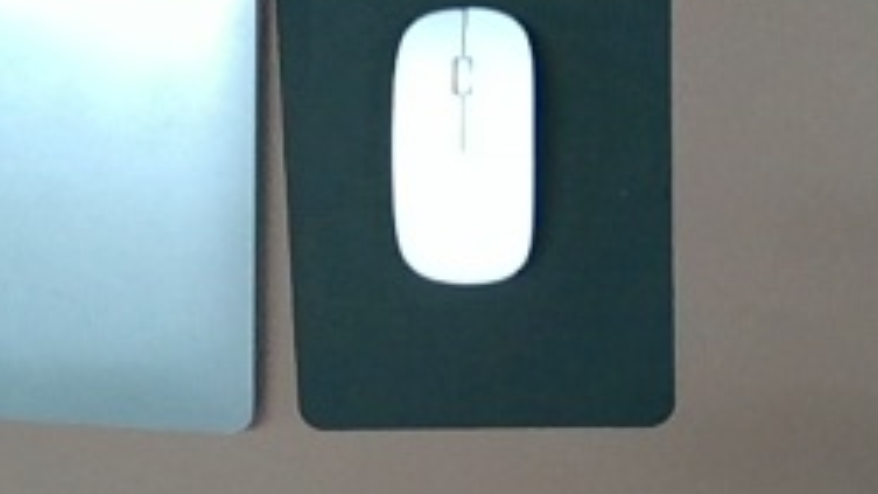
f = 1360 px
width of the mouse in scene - 5.8 cm
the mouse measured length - 11.4 cm
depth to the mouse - 55.8 cm
